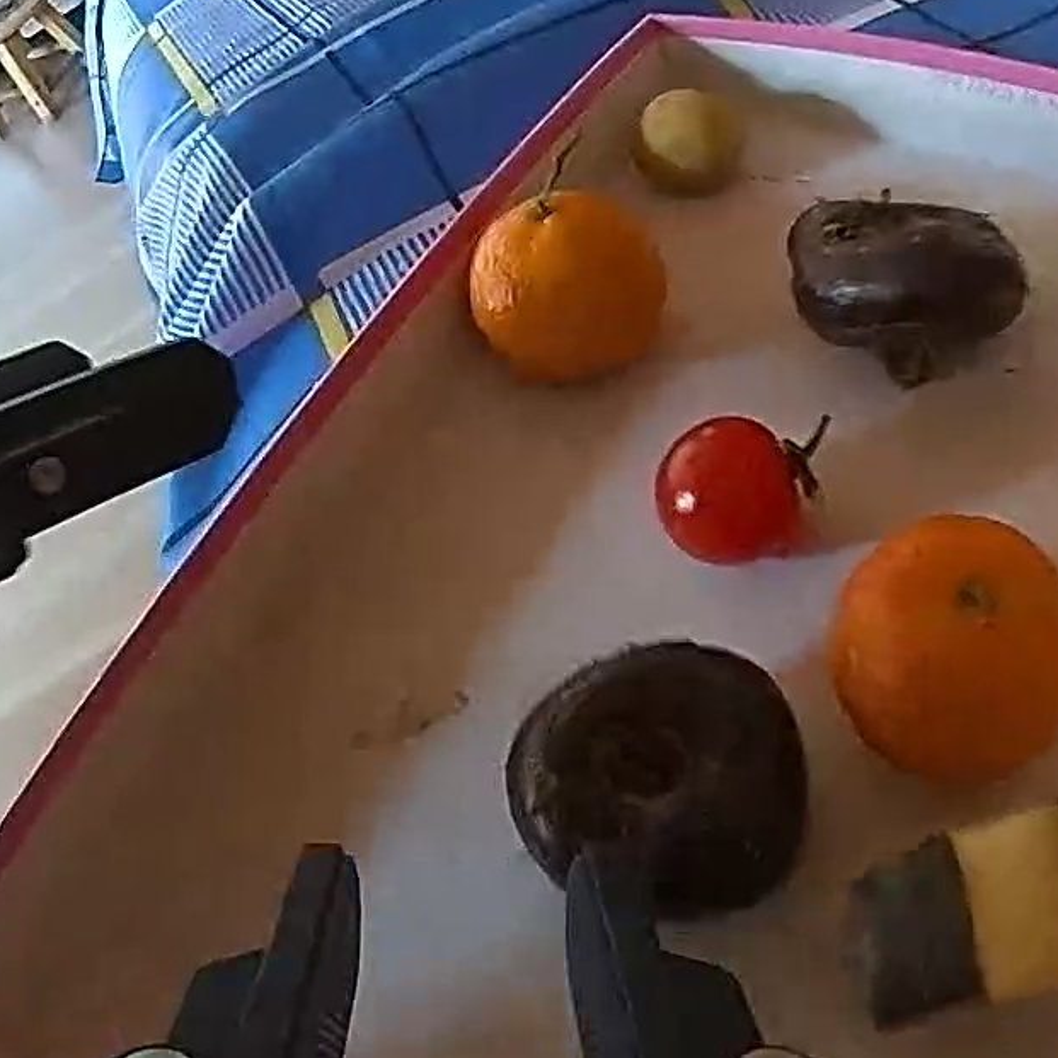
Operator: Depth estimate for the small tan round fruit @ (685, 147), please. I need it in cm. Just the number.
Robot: 22.8
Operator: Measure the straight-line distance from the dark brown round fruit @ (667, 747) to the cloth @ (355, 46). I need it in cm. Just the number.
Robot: 29.1
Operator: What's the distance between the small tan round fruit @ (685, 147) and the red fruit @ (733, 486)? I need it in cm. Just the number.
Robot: 10.4
